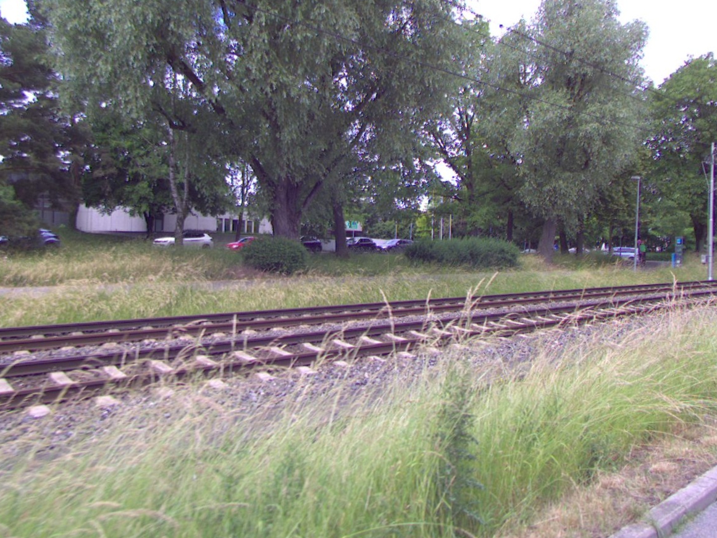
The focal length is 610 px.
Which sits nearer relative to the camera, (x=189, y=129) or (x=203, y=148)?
(x=203, y=148)

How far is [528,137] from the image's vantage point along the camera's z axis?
1493 inches

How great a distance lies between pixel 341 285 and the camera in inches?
822

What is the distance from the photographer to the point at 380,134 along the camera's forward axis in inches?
944

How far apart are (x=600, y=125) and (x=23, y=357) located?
1381 inches

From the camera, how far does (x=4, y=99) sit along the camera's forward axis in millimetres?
24505

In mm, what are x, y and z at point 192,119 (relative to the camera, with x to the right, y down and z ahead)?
(-6870, -5970, 24895)

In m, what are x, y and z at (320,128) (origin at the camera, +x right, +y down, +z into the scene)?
(-1.58, -5.56, 24.92)

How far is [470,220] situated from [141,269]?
28295mm

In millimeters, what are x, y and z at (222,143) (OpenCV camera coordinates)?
(-5115, -4523, 22621)

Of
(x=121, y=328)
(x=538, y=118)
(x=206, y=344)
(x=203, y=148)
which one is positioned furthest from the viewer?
(x=538, y=118)

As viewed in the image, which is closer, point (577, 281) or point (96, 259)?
point (96, 259)

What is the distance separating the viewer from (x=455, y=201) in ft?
149

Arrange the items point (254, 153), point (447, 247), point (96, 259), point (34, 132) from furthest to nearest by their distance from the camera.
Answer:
point (447, 247) → point (34, 132) → point (254, 153) → point (96, 259)

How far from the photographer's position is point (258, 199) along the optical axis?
942 inches

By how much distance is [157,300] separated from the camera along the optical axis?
46.4 ft

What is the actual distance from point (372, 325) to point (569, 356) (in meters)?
3.40

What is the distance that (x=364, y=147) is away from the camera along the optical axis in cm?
2453

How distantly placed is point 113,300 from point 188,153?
28.2 ft

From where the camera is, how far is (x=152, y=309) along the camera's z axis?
14328 mm

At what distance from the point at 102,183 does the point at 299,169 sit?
26.9 m

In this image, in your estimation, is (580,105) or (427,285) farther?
(580,105)

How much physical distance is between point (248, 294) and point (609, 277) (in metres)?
19.8
